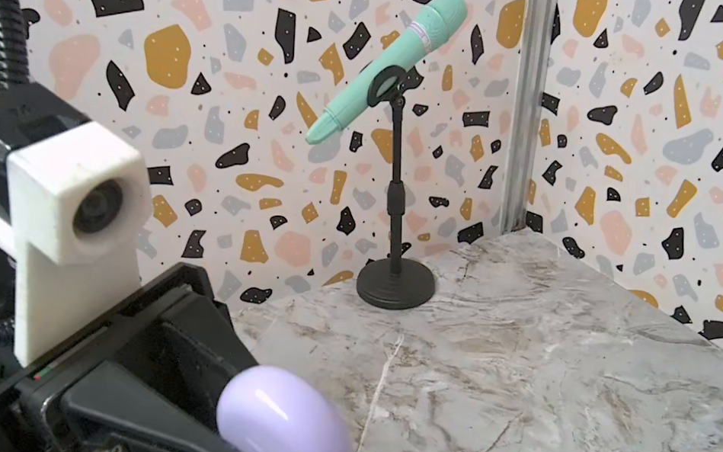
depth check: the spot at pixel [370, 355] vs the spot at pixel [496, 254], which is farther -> the spot at pixel [496, 254]
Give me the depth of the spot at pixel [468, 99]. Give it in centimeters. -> approx. 84.2 centimetres
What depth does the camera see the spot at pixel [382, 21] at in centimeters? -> approx. 74.5 centimetres
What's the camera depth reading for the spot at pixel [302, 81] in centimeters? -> approx. 72.5 centimetres
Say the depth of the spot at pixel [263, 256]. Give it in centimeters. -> approx. 77.9 centimetres
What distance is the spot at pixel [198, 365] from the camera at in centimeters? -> approx. 19.8 centimetres
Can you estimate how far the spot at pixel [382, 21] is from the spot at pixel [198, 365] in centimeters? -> approx. 63.5 centimetres
